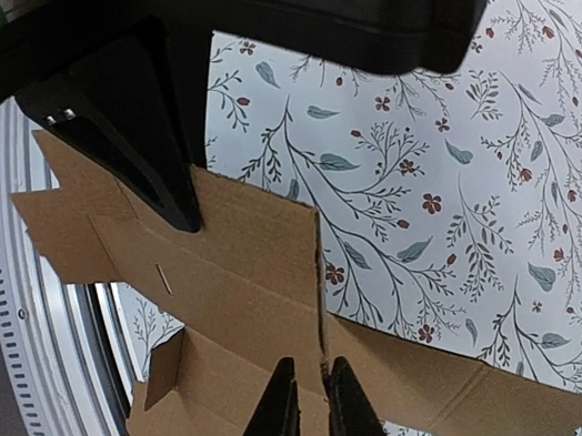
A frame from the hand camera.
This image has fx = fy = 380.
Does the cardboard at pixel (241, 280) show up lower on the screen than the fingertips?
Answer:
No.
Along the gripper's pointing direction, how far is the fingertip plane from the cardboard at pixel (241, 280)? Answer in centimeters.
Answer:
4.9 cm.
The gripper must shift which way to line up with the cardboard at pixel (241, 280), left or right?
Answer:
Left.
